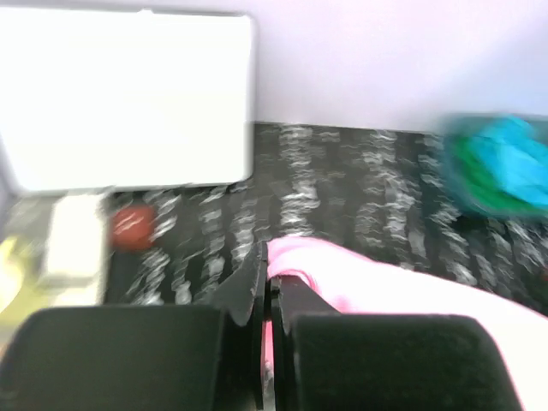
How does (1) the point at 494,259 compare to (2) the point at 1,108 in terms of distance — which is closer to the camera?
(2) the point at 1,108

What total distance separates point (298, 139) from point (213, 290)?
38.4 centimetres

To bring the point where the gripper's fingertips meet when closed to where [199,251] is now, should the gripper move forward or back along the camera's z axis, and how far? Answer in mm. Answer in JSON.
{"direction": "forward", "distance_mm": 474}

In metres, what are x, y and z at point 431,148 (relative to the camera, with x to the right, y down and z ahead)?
(0.375, -0.145, 0.800)

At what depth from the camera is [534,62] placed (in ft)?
2.107

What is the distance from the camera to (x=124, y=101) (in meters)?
0.561

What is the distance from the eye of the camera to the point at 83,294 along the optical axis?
55.4 centimetres

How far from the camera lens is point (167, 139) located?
605mm

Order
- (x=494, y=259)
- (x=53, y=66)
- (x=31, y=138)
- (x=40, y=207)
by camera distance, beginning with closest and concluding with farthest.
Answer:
(x=53, y=66) < (x=31, y=138) < (x=40, y=207) < (x=494, y=259)

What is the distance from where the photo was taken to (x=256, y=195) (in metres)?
0.688

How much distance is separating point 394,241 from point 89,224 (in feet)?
1.922

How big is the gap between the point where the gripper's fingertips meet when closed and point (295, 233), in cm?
51.6

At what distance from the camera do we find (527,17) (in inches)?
21.92

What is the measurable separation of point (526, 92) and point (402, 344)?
90.7 cm

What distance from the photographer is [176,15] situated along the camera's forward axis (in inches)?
20.09

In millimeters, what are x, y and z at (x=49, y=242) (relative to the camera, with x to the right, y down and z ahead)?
(-398, 60, 582)

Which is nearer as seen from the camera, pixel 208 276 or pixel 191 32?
pixel 191 32

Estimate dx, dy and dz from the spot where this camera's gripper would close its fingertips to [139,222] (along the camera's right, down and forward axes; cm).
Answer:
(-23.1, 0.4, 42.1)

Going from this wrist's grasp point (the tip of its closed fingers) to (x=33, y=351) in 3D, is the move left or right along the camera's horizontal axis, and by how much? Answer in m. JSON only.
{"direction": "left", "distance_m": 0.022}

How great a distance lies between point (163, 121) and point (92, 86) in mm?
121

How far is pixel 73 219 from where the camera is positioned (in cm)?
60.1

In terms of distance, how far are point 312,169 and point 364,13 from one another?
30.9 cm

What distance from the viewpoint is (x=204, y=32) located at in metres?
0.527

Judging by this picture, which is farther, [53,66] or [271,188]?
[271,188]

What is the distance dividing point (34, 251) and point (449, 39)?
82.1 cm

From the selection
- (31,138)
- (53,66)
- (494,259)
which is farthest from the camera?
(494,259)

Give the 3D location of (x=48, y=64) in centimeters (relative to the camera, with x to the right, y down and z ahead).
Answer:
(-35.4, -22.5, 51.5)
